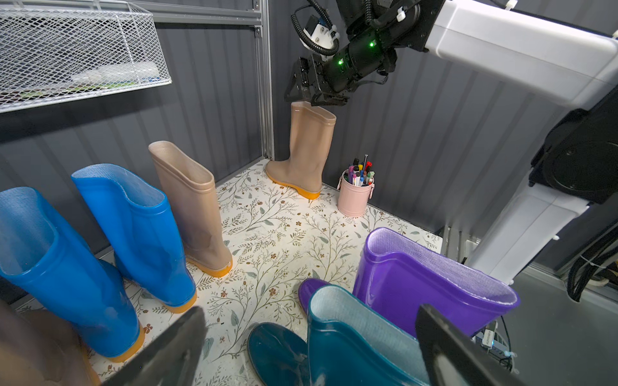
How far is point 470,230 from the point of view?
0.660 m

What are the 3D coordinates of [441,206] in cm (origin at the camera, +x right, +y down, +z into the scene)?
(41.2, 4.0, 67.2)

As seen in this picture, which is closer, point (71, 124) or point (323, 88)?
point (323, 88)

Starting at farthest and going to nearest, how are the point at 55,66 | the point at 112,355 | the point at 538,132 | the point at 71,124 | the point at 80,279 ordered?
1. the point at 538,132
2. the point at 71,124
3. the point at 112,355
4. the point at 55,66
5. the point at 80,279

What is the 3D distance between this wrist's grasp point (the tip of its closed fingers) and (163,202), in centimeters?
28.0

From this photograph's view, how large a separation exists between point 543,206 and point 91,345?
0.675 m

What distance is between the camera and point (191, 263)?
52.4cm

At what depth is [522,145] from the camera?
50.3cm

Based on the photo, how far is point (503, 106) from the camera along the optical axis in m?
0.488

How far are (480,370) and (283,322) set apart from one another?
445 millimetres

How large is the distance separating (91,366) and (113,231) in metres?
0.221

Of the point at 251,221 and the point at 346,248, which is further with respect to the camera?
the point at 251,221

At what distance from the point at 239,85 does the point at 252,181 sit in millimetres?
309

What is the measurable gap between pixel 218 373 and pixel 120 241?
0.880 ft

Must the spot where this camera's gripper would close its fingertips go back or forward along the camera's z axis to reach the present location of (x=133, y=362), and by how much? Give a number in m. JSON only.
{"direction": "back", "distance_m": 0.031}

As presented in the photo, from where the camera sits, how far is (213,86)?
654 mm

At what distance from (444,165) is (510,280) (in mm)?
346

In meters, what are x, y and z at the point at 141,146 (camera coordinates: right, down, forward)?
(-0.426, -0.108, 0.549)

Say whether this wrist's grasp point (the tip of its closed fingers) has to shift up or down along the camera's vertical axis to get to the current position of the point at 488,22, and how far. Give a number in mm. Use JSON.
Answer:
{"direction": "up", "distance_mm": 229}

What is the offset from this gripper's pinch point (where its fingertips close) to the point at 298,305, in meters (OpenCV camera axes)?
(-0.022, 0.180, 0.376)

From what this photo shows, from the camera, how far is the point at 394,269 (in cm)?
27.1

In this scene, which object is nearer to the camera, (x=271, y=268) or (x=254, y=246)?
(x=271, y=268)

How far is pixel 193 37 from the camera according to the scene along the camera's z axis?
55.7 centimetres

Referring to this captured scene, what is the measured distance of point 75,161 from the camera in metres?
0.454

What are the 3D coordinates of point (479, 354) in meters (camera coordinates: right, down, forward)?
(0.052, 0.046, 0.065)

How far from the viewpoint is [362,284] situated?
0.297 metres

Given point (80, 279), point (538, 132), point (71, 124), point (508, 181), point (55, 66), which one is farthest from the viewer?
point (508, 181)
